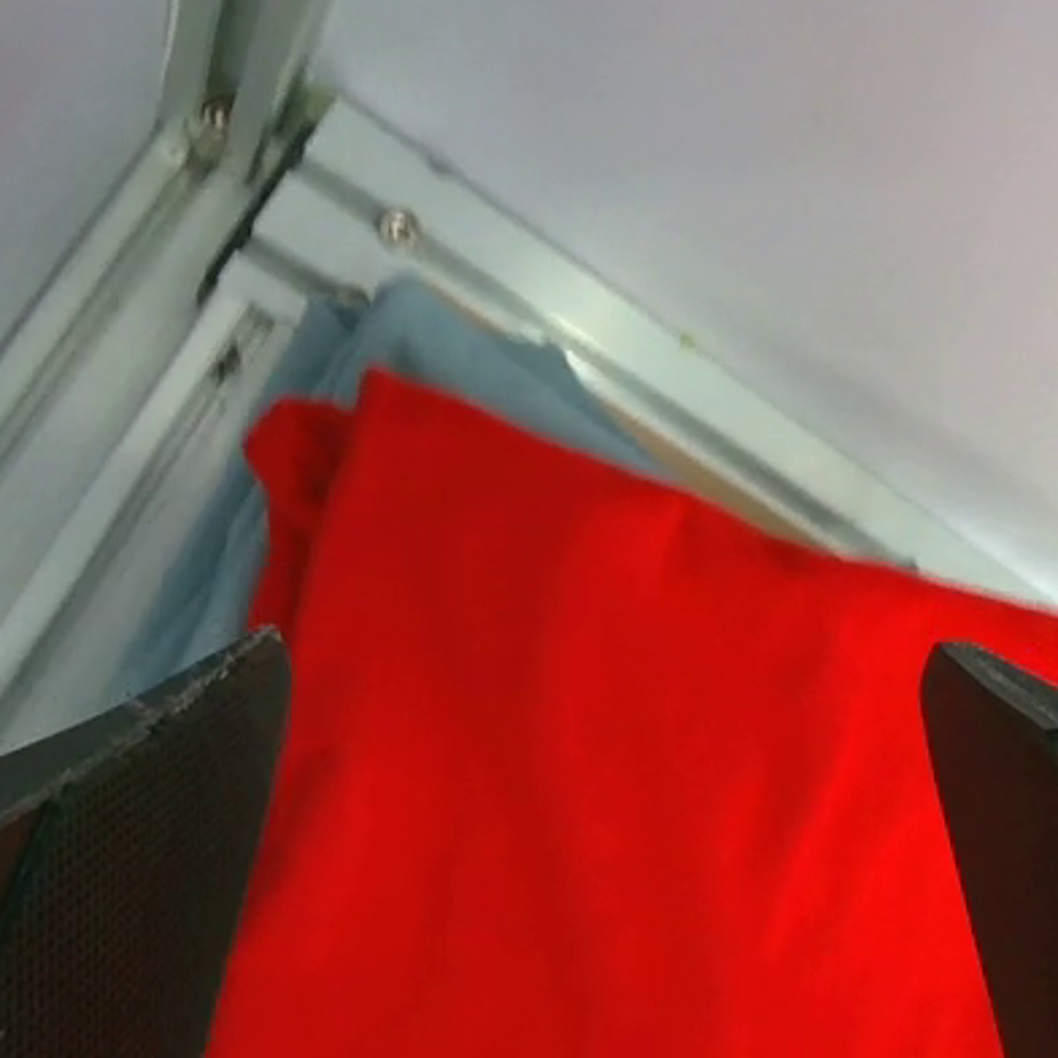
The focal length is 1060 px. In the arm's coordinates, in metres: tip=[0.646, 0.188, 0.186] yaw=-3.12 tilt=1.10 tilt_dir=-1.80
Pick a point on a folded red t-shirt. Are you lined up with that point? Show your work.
Folded red t-shirt: pixel (611, 848)
Going straight down, the gripper lands at: (405, 677)
Offset right in the image ≈ 0.055 m
Offset up in the image ≈ -0.043 m
Image right, in the arm's axes = (cos(yaw), sin(yaw)) = (cos(-3.12), sin(-3.12)) = (-1.000, -0.022)
Image up, in the arm's axes = (-sin(yaw), cos(yaw)) = (0.022, -1.000)
Move = offset right × image right + offset up × image up = 0.055 × (-1.000, -0.022) + (-0.043) × (0.022, -1.000) = (-0.056, 0.042) m
Goal = tip + move = (0.646, 0.188) + (-0.056, 0.042) = (0.590, 0.230) m
Distance to move = √((-0.056)² + 0.042²) = 0.070 m
Lined up (within 0.02 m)? 0.070 ≥ 0.02, so no
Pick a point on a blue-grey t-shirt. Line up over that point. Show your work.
Blue-grey t-shirt: pixel (408, 336)
Going straight down, the gripper lands at: (405, 677)
Offset right in the image ≈ 0.002 m
Offset up in the image ≈ 0.089 m
Image right, in the arm's axes = (cos(yaw), sin(yaw)) = (cos(-3.12), sin(-3.12)) = (-1.000, -0.022)
Image up, in the arm's axes = (-sin(yaw), cos(yaw)) = (0.022, -1.000)
Move = offset right × image right + offset up × image up = 0.002 × (-1.000, -0.022) + 0.089 × (0.022, -1.000) = (0.000, -0.089) m
Goal = tip + move = (0.646, 0.188) + (0.000, -0.089) = (0.646, 0.099) m
Distance to move = √(0.000² + (-0.089)²) = 0.089 m
Lined up before the move (within 0.02 m)? 0.089 ≥ 0.02, so no
